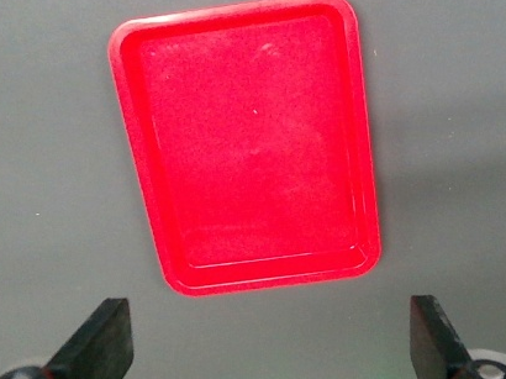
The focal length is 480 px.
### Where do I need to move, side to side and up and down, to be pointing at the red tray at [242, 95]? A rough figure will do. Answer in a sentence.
Translate 0.06 metres left and 0.09 metres up.

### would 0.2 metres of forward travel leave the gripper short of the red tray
Yep.

